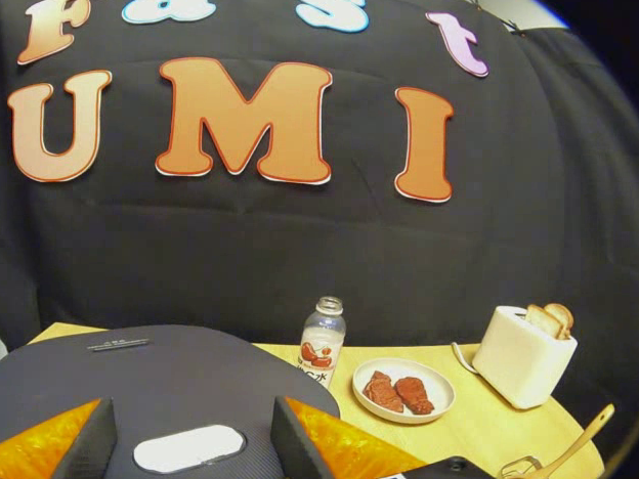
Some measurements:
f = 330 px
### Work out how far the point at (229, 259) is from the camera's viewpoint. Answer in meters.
~0.691 meters

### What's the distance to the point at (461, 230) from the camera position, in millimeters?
~792 millimeters

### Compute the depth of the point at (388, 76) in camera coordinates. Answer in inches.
~27.4 inches

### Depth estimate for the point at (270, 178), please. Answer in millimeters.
~675 millimeters

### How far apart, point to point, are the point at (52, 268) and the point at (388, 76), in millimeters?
~1023 millimeters

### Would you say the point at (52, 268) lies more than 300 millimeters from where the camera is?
yep

